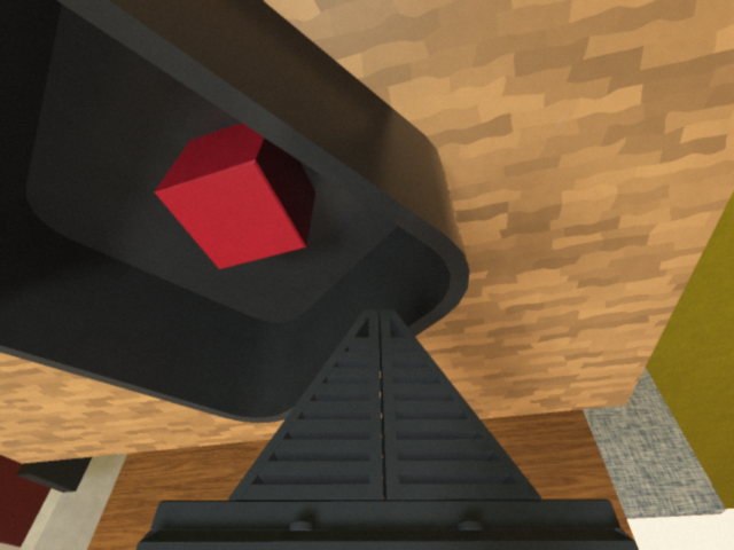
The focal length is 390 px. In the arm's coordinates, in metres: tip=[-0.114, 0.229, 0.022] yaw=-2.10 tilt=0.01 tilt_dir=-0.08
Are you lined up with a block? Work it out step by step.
Block: at (240, 196)
Going straight down, the gripper lands at: (375, 158)
Error right in the picture: about -0.057 m
Error up in the picture: about 0.010 m (measured parallel to the ground, though from here the point appears below the landing spot)
Picture right, in the arm's axes = (cos(yaw), sin(yaw)) = (cos(-2.10), sin(-2.10)) = (-0.505, -0.863)
Picture up, in the arm's axes = (-sin(yaw), cos(yaw)) = (0.863, -0.505)
Move = error right * picture right + error up * picture up = -0.057 * (-0.505, -0.863) + 0.010 * (0.863, -0.505) = (0.037, 0.044) m
Goal = tip + move = (-0.114, 0.229) + (0.037, 0.044) = (-0.077, 0.273) m
Distance to move = sqrt(0.037^2 + 0.044^2) = 0.057 m
Lined up (within 0.02 m)? 0.057 >= 0.02, so no
